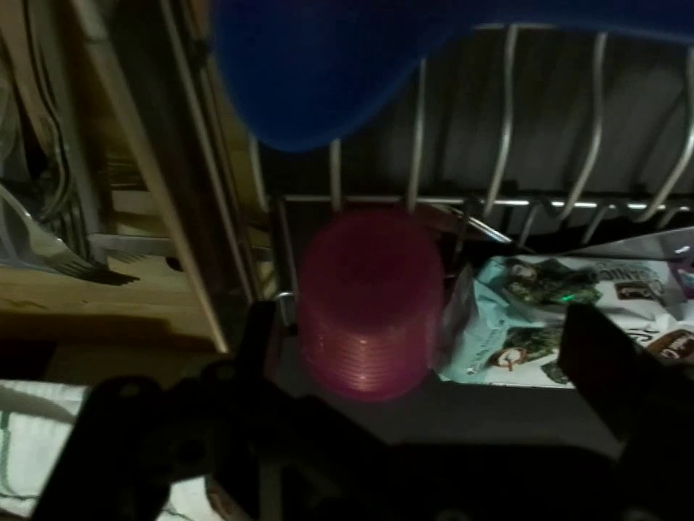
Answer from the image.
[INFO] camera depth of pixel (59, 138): 10.5 in
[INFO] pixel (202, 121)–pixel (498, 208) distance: 6.1 in
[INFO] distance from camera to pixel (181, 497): 14.2 in
